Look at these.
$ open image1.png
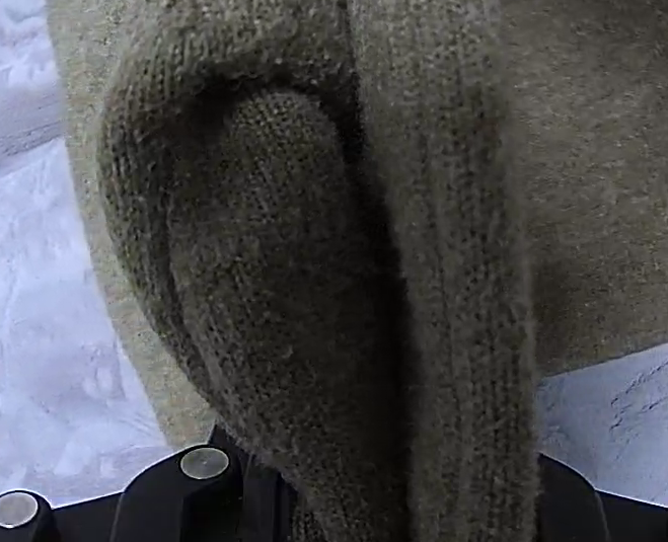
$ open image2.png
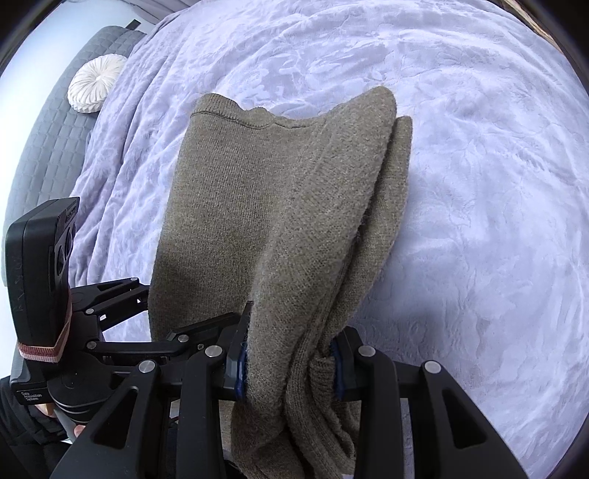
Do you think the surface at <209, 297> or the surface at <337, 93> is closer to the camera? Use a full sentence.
In the depth comparison of the surface at <209, 297> and the surface at <337, 93>, the closer one is the surface at <209, 297>.
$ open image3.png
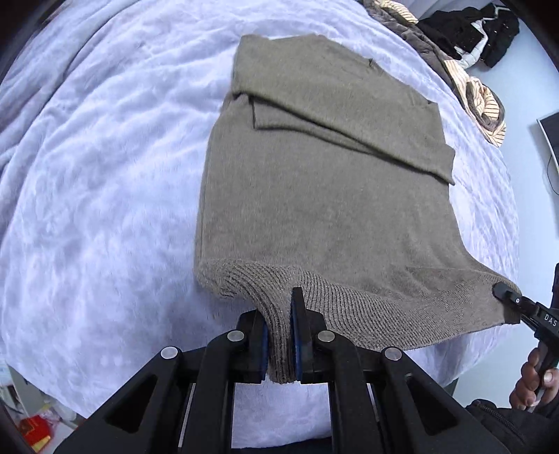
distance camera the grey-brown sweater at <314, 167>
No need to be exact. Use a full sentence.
The depth of the grey-brown sweater at <314, 167> is 10 in.
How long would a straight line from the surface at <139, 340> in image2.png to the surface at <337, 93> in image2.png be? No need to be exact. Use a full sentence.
From the surface at <139, 340> in image2.png to the surface at <337, 93> in image2.png it is 19 in.
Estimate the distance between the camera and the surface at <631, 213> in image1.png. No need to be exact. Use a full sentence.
The estimated depth of the surface at <631, 213> in image1.png from the camera is 7 in.
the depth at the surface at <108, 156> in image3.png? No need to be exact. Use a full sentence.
The range from the camera to the surface at <108, 156> in image3.png is 8 in.
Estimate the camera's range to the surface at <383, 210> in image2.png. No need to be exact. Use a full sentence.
The depth of the surface at <383, 210> in image2.png is 3 in.
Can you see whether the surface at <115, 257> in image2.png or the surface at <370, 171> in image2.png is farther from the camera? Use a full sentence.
From the camera's viewpoint, the farther of the surface at <115, 257> in image2.png and the surface at <370, 171> in image2.png is the surface at <115, 257> in image2.png.
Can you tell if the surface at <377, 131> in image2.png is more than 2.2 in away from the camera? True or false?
true
